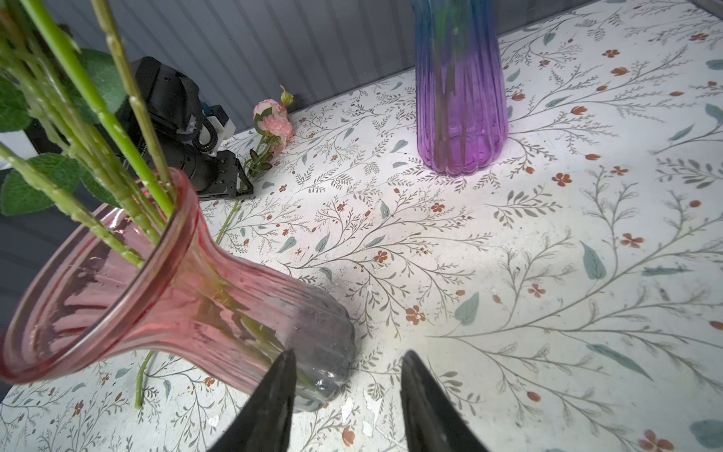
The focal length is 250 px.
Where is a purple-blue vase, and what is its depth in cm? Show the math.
Position in the image: (463, 130)
Endpoints: (417, 88), (503, 85)
Size in the image = sqrt((503 - 417)**2 + (88 - 85)**2) = 86 px
Actual size ~ 8.5 cm
Distance from the camera = focal length * actual size / size in the image = 250 * 8.5 / 86 = 24.7 cm
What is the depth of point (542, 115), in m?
0.325
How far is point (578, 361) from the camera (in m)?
0.192
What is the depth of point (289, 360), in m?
0.088
